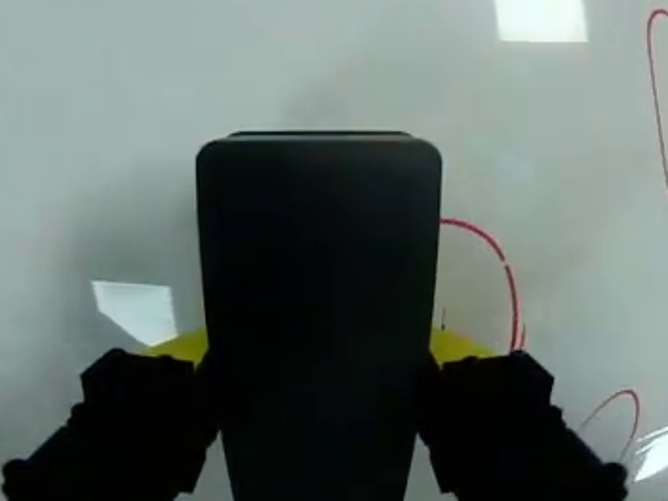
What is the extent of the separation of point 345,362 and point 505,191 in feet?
0.224

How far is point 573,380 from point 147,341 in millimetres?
158

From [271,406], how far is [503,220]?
0.083m

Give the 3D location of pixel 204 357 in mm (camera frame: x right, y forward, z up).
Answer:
(-29, 86, -25)

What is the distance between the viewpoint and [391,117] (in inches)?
4.22

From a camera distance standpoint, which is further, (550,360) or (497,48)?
(550,360)

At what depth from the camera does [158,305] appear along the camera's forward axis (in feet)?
0.420

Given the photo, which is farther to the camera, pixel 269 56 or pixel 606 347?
pixel 606 347

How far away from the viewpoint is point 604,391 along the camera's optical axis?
0.426 feet

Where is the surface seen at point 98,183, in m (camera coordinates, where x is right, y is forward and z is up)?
(-0.080, 0.118, 0.020)

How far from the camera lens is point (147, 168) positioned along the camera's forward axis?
11.5cm

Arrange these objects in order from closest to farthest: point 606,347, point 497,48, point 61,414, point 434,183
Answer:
point 434,183 < point 497,48 < point 606,347 < point 61,414

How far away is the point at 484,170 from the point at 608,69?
57 millimetres

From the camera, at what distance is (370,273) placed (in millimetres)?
79

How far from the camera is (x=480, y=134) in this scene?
4.21 inches

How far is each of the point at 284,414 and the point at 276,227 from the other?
1.77 inches

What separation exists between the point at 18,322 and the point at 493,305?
7.61 inches

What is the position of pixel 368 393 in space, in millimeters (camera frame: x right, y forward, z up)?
(8, 87, -33)

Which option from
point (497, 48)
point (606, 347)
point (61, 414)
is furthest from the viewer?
point (61, 414)

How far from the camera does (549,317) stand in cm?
12.1

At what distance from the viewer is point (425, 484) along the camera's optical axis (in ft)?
0.475

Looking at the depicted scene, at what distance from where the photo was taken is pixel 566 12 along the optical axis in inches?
3.71
